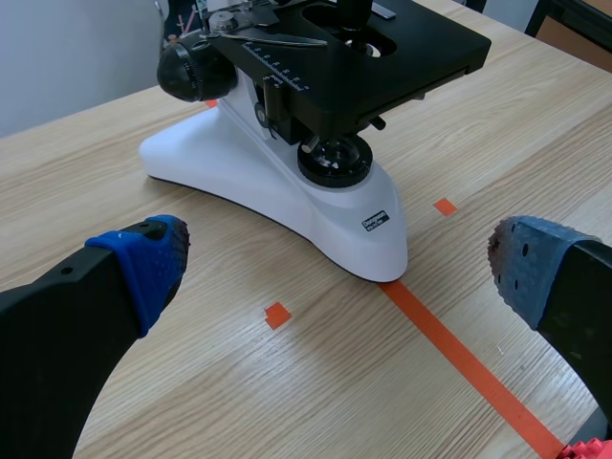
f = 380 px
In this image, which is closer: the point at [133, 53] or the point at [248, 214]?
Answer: the point at [248, 214]
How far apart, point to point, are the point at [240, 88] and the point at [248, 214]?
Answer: 12.4 centimetres
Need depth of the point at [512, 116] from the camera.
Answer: 50.6 centimetres
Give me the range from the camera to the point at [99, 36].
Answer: 119.5 centimetres
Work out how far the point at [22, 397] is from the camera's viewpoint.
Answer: 6.1 centimetres
